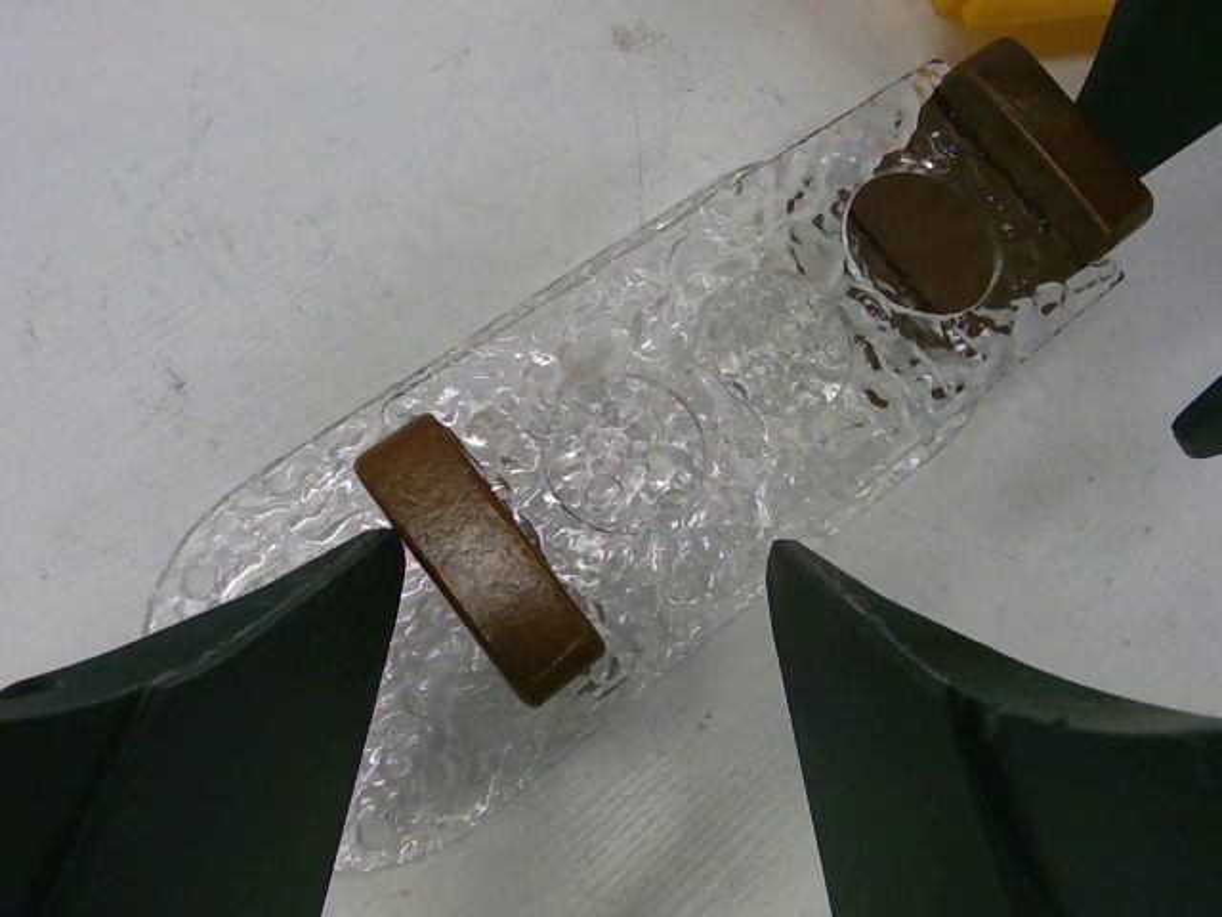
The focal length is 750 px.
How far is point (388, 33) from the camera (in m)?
0.256
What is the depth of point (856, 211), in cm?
18.1
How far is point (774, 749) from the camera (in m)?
0.223
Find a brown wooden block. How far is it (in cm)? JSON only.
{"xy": [455, 526], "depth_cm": 14.4}
